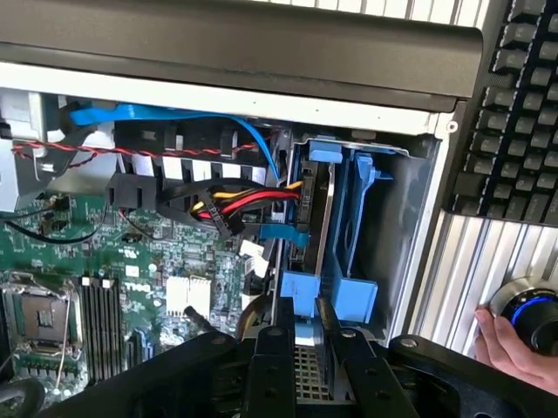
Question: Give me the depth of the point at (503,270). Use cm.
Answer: I'd say 36.4 cm.

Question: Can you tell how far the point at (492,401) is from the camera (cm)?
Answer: Close to 7.8 cm.

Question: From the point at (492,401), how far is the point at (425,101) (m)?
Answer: I'd say 0.120 m.

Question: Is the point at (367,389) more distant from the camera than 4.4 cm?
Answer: Yes

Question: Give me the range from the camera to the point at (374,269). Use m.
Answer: Roughly 0.234 m from the viewpoint.

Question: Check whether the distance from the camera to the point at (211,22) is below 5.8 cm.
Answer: No

